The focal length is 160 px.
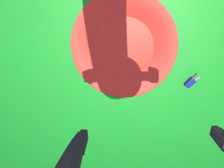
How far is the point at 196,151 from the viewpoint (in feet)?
1.671

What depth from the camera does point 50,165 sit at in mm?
569

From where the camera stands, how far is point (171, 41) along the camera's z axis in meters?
0.367

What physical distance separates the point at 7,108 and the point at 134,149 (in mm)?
398

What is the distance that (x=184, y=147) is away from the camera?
0.506m

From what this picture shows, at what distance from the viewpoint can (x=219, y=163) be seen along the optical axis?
1.716 ft

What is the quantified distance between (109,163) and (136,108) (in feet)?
0.753

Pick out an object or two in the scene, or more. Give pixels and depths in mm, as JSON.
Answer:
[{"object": "plate", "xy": [124, 42], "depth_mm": 389}, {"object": "plug", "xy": [191, 81], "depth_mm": 405}]

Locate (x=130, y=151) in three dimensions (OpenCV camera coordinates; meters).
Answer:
(0.061, 0.219, 0.525)

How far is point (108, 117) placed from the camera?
0.480 meters

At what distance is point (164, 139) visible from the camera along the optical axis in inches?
19.61

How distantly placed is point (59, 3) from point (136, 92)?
268 mm

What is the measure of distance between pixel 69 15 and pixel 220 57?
0.372 m

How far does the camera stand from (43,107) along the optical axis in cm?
47.9

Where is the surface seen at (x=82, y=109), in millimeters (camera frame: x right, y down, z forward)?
(-83, 74, 474)
